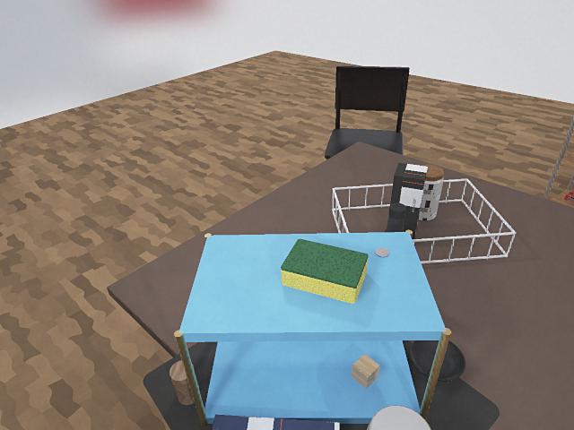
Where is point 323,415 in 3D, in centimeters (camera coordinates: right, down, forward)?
(5.8, 31.9, 64.6)

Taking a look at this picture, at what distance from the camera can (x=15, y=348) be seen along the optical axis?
6.032 feet

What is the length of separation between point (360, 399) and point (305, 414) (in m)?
0.10

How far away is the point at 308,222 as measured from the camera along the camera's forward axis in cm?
111.0

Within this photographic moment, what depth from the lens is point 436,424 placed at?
64.5cm

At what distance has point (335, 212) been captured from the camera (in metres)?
1.09

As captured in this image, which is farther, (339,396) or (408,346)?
(408,346)

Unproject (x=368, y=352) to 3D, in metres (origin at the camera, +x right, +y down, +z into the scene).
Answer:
(0.148, 0.251, 0.739)

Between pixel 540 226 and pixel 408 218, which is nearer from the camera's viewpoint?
pixel 408 218

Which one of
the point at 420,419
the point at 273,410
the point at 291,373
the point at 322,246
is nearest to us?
the point at 420,419

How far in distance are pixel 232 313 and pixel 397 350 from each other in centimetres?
35.0

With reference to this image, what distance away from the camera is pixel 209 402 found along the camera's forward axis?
26.39 inches

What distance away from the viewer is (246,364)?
728 millimetres

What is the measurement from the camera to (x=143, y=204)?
2809mm

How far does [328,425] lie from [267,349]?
7.29 inches

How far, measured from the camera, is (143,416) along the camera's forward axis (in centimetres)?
155.5

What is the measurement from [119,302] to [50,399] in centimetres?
106.8
